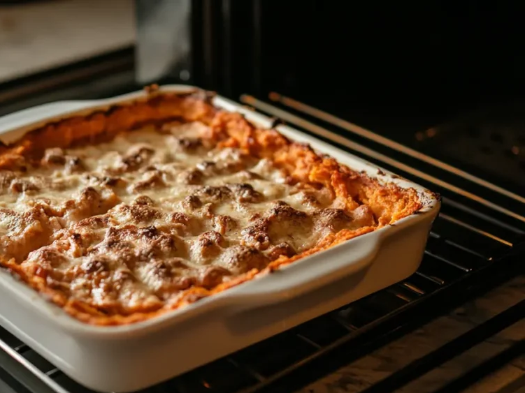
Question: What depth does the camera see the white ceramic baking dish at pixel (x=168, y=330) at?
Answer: 77.5 cm

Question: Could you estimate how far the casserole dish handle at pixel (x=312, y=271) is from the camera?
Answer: 82.0 cm

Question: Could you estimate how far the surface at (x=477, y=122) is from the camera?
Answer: 117.0 cm

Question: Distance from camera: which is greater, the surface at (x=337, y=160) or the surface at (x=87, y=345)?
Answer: The surface at (x=337, y=160)

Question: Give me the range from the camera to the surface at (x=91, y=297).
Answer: 83.3 cm

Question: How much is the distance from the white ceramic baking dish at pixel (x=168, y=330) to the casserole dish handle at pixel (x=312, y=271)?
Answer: 10.4 cm

